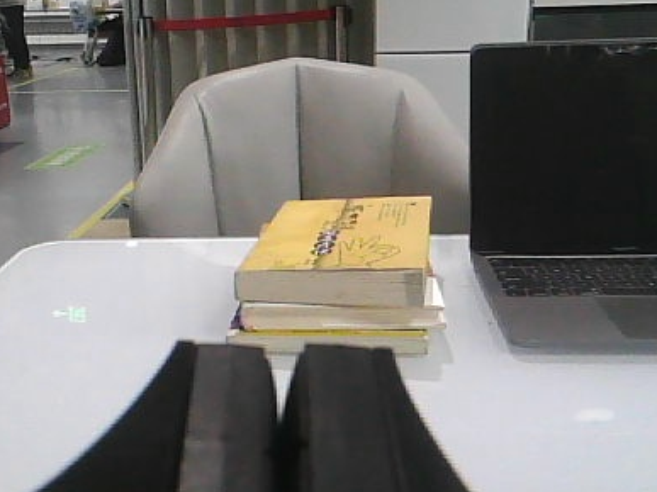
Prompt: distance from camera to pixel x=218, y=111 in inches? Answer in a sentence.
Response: I'd say 45.3 in.

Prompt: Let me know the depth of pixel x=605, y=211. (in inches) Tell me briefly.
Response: Looks like 32.3 in.

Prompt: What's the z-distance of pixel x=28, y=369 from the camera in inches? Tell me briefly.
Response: Estimated at 24.4 in.

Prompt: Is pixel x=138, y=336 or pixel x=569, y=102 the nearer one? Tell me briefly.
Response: Pixel x=138, y=336.

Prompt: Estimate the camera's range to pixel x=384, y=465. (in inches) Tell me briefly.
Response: Maybe 3.5 in.

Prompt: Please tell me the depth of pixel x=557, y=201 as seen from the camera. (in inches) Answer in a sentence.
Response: It's roughly 32.2 in from the lens.

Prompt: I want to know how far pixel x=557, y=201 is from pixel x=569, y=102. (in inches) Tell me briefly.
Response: Around 3.7 in, point to point.

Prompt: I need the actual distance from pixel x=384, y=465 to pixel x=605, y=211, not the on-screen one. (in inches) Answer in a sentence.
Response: That's roughly 30.7 in.

